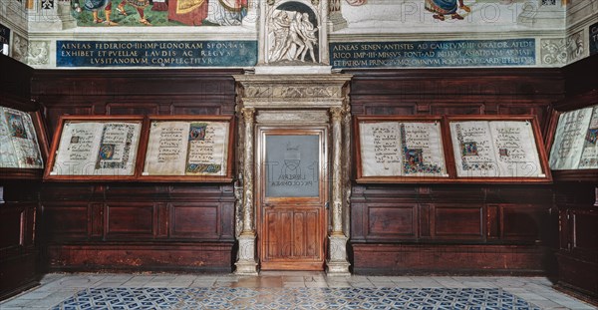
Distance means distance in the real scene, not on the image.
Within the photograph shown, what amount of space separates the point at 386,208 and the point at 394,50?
7.46 ft

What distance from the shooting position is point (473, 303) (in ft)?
13.5

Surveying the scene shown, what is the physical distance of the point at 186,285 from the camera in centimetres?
480

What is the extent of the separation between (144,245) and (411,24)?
4.86 metres

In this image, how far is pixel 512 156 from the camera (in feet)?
17.8

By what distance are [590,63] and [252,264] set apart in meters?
5.09

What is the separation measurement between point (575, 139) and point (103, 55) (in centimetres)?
647

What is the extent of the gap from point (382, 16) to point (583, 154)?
124 inches

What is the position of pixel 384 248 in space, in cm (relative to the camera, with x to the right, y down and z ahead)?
(114, 126, 543)

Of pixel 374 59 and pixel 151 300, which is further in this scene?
pixel 374 59

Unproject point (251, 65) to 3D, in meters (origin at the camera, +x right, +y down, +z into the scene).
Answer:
(-0.68, -1.30, 5.84)

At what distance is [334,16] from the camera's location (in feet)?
19.4

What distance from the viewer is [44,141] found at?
5.54 m

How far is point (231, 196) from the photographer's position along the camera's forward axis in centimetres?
561

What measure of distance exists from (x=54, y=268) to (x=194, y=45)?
11.9ft

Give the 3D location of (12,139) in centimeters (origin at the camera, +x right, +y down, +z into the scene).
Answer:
(-353, -20, 498)

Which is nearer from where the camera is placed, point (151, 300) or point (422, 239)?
point (151, 300)

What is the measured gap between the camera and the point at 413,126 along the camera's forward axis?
222 inches

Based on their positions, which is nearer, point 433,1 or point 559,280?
point 559,280

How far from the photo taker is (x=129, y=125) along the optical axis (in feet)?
18.6

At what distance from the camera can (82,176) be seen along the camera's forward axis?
539 cm
